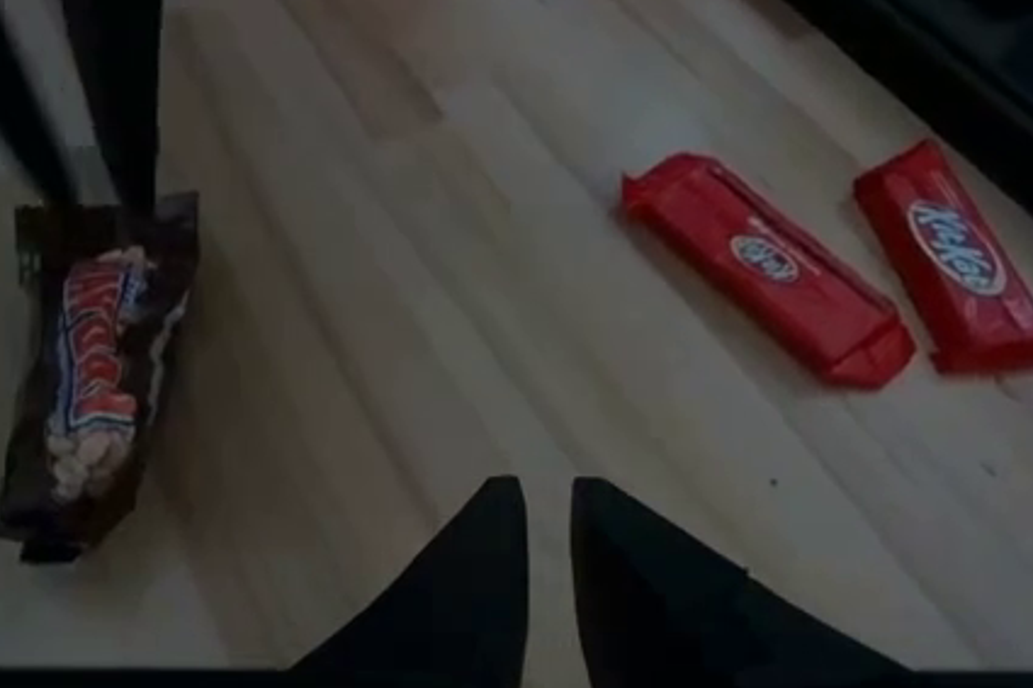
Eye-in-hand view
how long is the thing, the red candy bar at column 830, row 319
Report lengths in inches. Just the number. 4
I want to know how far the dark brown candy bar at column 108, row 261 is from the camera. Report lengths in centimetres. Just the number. 17
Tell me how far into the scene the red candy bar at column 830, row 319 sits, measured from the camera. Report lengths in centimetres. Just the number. 21
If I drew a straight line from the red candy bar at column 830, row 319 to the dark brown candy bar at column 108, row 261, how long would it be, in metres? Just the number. 0.18
